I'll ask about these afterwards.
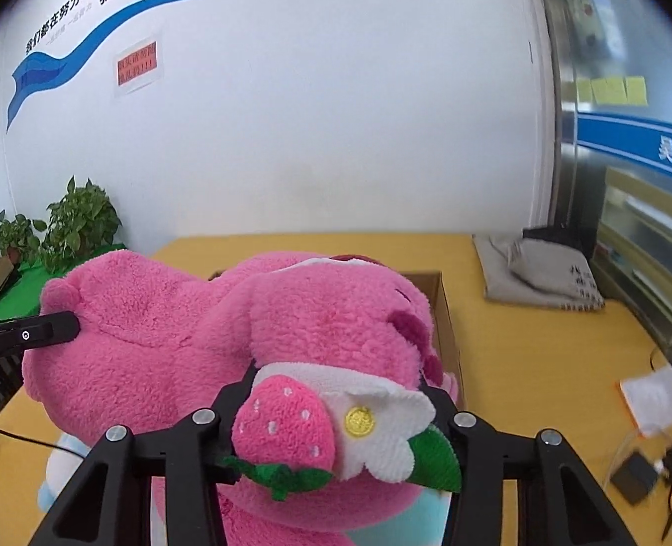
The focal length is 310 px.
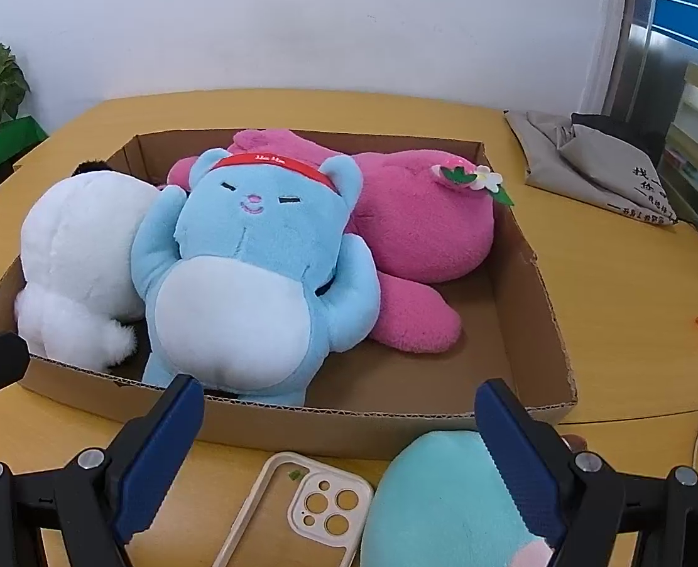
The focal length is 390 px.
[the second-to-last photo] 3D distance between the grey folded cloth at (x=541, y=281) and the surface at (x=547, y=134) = 53 cm
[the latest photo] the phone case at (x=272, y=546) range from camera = 20 cm
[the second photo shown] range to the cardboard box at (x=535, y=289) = 27 cm
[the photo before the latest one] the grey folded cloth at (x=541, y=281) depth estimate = 55 cm
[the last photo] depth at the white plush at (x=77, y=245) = 23 cm
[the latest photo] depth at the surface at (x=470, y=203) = 30 cm
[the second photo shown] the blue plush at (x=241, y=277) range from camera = 22 cm
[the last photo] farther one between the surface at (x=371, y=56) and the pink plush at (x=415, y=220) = The surface at (x=371, y=56)
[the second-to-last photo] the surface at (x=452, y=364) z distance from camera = 34 cm
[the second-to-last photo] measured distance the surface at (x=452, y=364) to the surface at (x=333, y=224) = 71 cm
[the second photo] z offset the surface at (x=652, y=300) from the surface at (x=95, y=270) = 14 cm
